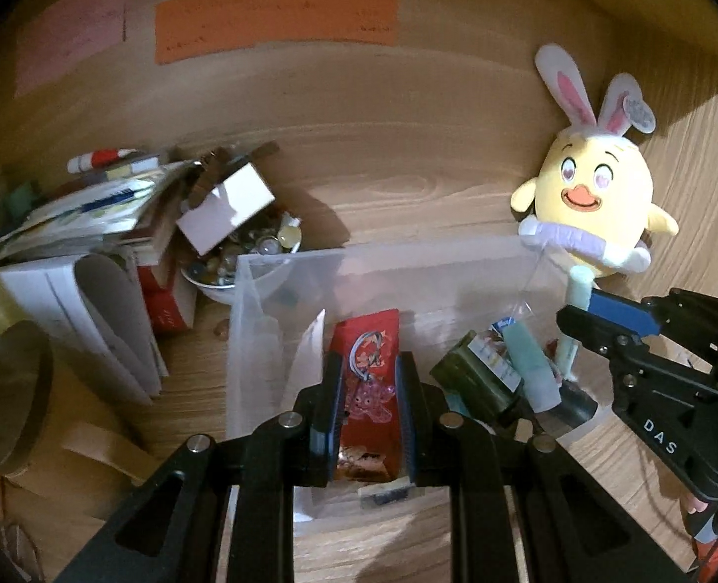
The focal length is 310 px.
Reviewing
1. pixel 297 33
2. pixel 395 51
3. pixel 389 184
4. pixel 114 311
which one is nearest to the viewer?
pixel 114 311

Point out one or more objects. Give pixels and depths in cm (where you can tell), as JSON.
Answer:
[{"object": "pale green tube", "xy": [580, 288], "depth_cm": 14.2}, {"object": "dark green bottle", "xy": [476, 377], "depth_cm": 16.6}, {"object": "red packet", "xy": [372, 441], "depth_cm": 13.9}, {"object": "pink translucent keychain", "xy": [369, 399], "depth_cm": 16.6}, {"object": "clear plastic bin", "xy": [253, 312]}]

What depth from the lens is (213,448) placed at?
0.066m

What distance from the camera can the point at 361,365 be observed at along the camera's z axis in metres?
0.198

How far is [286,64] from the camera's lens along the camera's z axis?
198mm

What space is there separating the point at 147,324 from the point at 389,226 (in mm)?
267

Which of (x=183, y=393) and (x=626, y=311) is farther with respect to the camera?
(x=183, y=393)

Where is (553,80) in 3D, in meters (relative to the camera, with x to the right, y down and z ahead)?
(0.217, -0.240, 0.229)

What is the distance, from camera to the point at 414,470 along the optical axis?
0.067 m

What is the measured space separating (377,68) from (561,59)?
215mm

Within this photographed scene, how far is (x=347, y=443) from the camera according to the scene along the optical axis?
0.140 m

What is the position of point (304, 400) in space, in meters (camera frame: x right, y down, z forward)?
(-0.017, 0.034, 0.091)

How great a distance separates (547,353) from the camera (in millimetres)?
222

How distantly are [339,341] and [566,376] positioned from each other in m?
0.176

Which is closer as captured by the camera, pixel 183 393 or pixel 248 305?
pixel 248 305

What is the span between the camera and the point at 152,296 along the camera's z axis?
0.191 meters

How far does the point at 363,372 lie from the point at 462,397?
0.064 metres

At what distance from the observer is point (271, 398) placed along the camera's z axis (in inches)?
6.78
